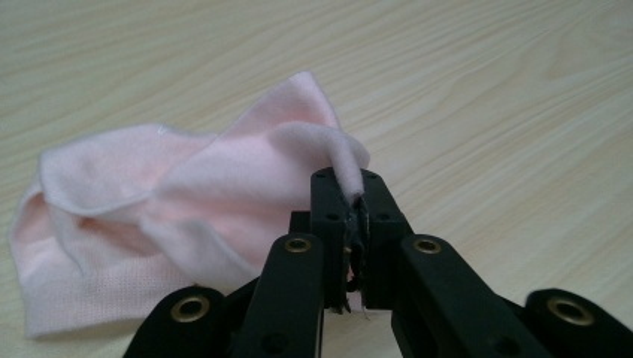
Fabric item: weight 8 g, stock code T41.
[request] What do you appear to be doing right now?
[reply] I appear to be gripping a piece of fabric to pick it up or move it.
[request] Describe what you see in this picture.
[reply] A black gripper is pinching a crumpled pale pink piece of fabric on a light wood-grain surface.
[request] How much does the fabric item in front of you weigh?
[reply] It weighs 8 g.
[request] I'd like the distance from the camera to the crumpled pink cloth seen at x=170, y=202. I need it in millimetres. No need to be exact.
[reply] 130 mm
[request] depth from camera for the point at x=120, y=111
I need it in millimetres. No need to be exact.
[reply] 183 mm
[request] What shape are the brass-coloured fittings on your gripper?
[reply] They are round, like small rings.
